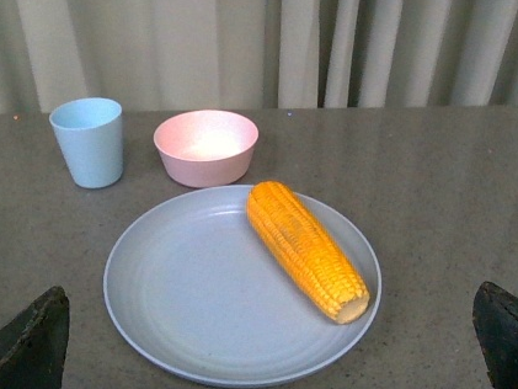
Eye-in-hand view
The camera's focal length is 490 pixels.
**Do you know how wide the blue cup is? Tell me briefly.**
Edge to edge, the blue cup spans 2.6in.

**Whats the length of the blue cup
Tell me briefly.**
The longest side of the blue cup is approximately 4.2in.

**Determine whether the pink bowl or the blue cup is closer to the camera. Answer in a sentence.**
Of the pink bowl and the blue cup, the lower depth value goes to the blue cup.

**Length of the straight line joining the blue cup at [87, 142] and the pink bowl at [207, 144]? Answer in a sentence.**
Measured point to point, the blue cup and the pink bowl are 6.1in apart.

